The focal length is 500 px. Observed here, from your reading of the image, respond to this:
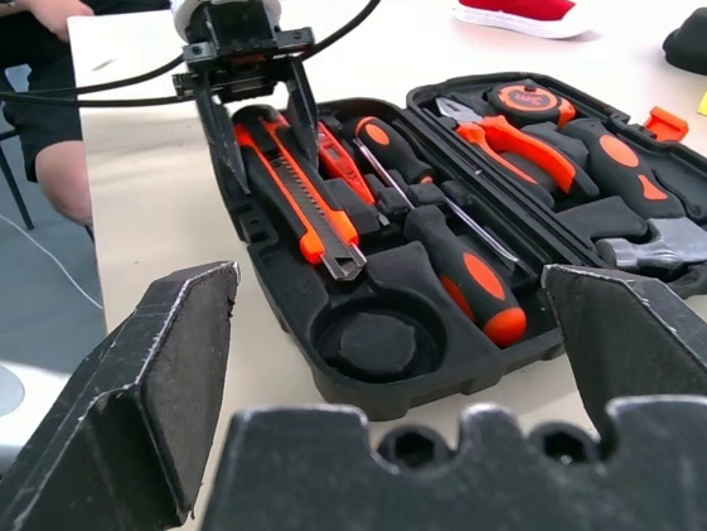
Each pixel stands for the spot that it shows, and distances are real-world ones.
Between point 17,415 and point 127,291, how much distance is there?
0.181 metres

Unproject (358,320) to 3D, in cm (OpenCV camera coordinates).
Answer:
(0.3, 2.5, 22.4)

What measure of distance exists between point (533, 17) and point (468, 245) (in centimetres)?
45.9

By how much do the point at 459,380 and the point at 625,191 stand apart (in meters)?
0.181

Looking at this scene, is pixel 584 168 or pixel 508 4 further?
pixel 508 4

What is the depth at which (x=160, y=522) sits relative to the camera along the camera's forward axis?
0.222ft

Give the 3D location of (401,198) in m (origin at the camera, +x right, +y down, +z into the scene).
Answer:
(0.028, -0.038, 0.285)

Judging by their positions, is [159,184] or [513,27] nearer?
[159,184]

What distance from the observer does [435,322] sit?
220 millimetres

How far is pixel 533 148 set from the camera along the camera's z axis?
0.327 meters

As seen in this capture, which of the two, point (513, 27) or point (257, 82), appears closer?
point (257, 82)

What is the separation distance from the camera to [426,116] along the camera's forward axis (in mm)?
354

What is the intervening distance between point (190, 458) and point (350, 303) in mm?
164

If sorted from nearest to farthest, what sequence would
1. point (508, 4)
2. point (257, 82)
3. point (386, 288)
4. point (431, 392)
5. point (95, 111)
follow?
point (431, 392) < point (386, 288) < point (257, 82) < point (95, 111) < point (508, 4)

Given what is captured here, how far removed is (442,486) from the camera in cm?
4.5

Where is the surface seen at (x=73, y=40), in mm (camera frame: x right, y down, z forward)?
(-303, -244, 542)

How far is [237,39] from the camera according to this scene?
0.264 m

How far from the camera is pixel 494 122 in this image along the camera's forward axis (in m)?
0.347

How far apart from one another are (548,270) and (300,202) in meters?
0.177

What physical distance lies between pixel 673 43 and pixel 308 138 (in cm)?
46.2

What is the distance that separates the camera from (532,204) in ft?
0.905

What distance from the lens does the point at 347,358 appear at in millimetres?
209

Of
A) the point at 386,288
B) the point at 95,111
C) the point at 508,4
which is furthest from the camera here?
the point at 508,4
